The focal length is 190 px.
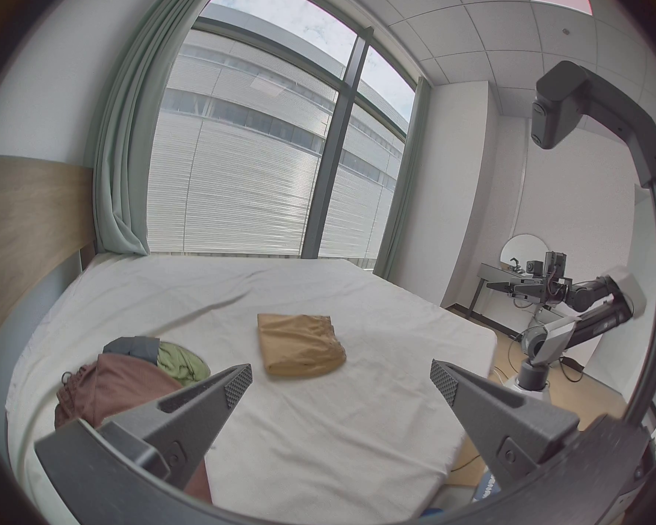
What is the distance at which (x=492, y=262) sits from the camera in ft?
6.450

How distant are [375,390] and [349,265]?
1383 mm

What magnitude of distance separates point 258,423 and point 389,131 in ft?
8.627

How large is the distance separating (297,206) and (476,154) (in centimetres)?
197.9

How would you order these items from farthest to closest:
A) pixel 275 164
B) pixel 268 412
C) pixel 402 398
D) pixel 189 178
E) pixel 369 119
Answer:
pixel 369 119, pixel 275 164, pixel 189 178, pixel 402 398, pixel 268 412

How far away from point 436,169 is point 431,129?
1.835ft

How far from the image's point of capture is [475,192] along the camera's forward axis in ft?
5.333

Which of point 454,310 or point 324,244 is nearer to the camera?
point 324,244

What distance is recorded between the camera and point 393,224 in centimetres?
213.3

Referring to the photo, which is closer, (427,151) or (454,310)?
(427,151)

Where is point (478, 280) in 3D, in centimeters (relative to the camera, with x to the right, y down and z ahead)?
(198.0, 21.9, 209.2)

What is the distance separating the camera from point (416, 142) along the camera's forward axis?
1.949 meters

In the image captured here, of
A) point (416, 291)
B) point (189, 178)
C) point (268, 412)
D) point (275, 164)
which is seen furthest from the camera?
point (416, 291)

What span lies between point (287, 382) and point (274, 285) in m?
0.591

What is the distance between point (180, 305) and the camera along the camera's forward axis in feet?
1.878

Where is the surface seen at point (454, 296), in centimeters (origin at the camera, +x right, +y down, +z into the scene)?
(162.6, 42.4, 214.1)

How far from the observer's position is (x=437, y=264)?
1.941 metres

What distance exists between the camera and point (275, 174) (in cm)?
137.4

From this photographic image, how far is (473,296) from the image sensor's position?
212.0 centimetres

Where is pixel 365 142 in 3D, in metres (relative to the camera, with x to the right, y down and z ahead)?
(0.372, -1.241, 1.757)

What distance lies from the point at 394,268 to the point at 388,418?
2.098 m

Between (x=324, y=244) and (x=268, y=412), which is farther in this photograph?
(x=324, y=244)

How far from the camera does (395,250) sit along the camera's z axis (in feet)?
7.245
